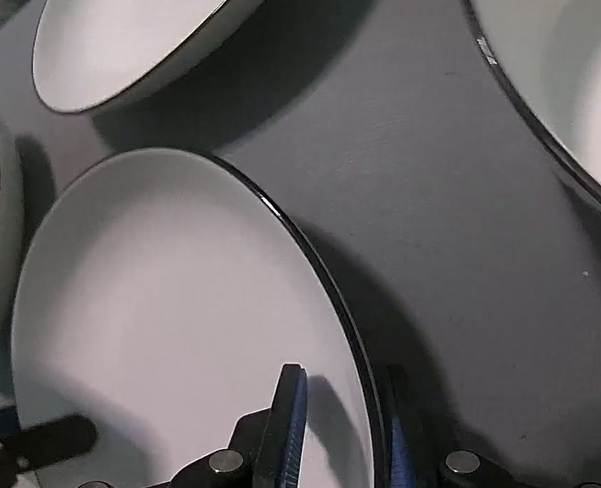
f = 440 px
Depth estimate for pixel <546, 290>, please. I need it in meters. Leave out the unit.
0.094

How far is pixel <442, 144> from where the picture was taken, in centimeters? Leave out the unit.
11.0

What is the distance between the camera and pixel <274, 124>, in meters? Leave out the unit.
0.137

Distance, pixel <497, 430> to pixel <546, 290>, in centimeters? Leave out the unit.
3.8

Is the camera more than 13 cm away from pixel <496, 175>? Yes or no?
no

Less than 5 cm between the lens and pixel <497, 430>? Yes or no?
no

